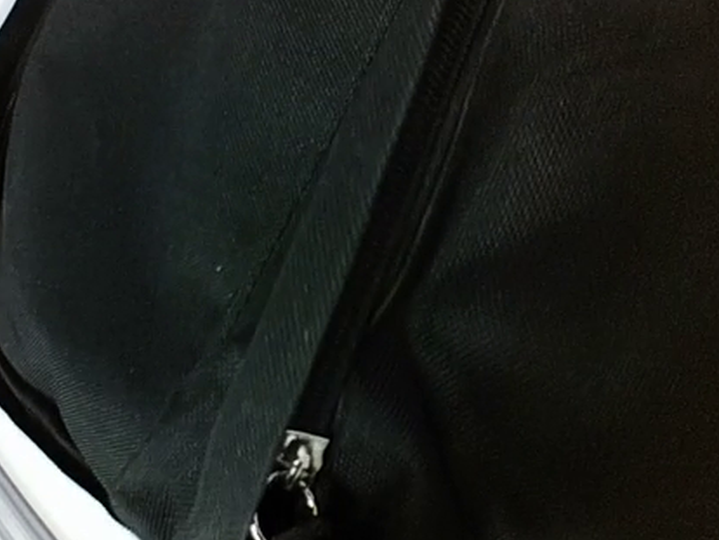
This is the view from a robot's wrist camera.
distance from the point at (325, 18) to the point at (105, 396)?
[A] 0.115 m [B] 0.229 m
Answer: [A] 0.115 m
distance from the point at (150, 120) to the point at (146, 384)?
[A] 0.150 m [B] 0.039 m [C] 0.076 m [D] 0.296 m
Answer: [C] 0.076 m
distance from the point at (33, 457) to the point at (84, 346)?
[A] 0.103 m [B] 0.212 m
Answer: [B] 0.212 m
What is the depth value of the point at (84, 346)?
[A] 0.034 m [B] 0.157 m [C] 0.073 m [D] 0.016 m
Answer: [B] 0.157 m
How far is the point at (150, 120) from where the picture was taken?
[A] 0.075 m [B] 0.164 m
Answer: [B] 0.164 m
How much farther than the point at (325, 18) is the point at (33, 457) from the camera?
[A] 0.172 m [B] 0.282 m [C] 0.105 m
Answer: [A] 0.172 m
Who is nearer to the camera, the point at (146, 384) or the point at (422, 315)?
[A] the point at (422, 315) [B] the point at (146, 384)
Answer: [A] the point at (422, 315)
